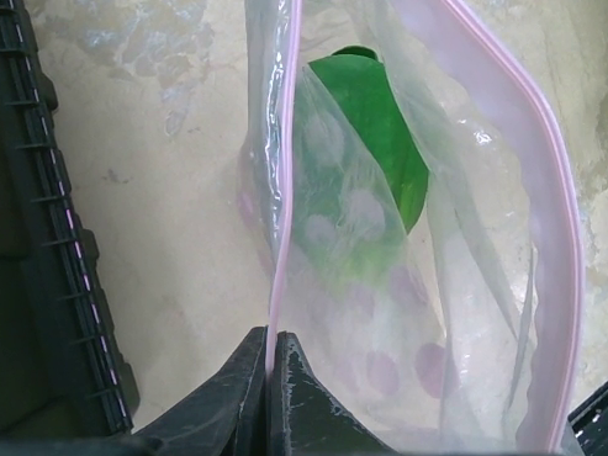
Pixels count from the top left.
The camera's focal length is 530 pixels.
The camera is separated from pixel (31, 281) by 0.273 m.
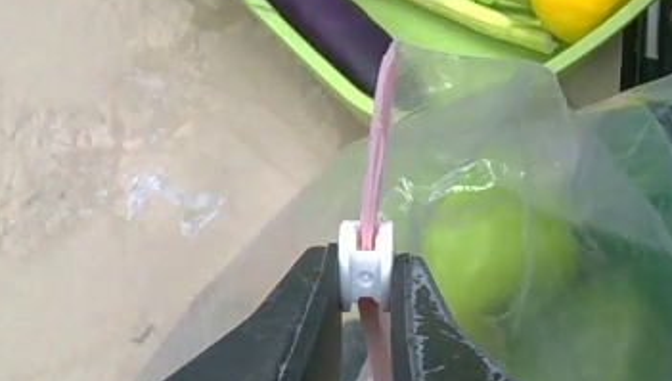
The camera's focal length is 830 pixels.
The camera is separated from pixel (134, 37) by 0.562 m.
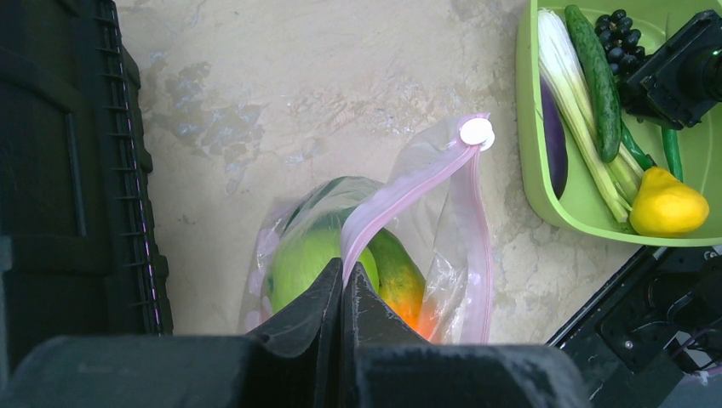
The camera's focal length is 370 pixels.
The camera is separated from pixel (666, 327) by 0.439 m.
